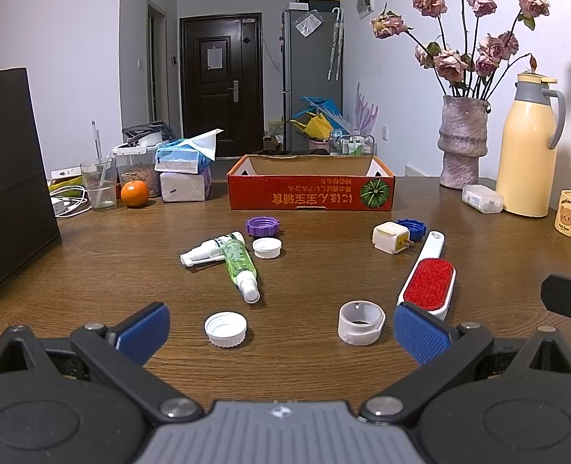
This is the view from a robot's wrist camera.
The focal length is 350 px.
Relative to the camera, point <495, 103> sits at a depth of 99 centimetres.
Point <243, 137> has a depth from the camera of 498 centimetres.
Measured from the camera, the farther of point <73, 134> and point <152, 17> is point <152, 17>.
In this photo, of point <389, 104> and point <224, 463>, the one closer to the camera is point <224, 463>.
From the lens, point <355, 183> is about 66 centimetres away.
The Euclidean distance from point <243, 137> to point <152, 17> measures 219 centimetres.
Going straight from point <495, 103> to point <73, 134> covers 310 centimetres.
